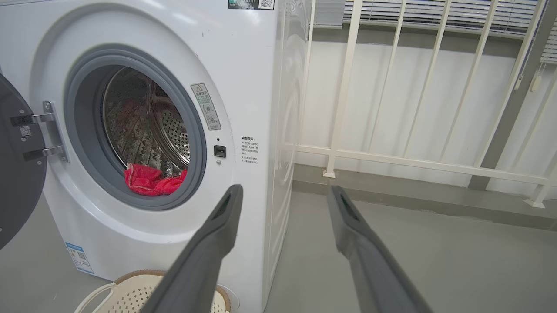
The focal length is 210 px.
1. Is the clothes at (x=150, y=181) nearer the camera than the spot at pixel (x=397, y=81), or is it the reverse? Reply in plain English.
Between the clothes at (x=150, y=181) and the spot at pixel (x=397, y=81), the one closer to the camera is the clothes at (x=150, y=181).
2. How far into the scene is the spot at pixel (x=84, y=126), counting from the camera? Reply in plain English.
The depth at the spot at pixel (x=84, y=126) is 46.5cm.
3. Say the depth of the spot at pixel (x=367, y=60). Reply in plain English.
The camera sees the spot at pixel (x=367, y=60) at a depth of 117.5cm.
